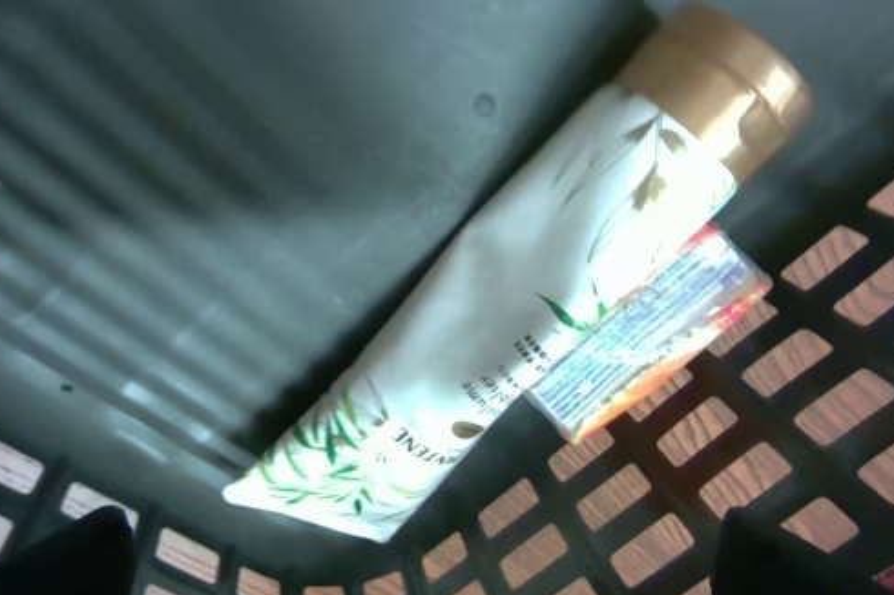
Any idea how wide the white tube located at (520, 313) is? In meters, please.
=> 0.052 meters
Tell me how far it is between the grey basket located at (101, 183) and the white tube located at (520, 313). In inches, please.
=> 5.1 inches
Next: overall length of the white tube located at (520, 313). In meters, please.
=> 0.210 meters
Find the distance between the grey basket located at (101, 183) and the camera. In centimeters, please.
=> 17.4 centimeters
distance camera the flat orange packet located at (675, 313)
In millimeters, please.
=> 180 millimeters
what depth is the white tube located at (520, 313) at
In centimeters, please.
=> 17.6 centimeters
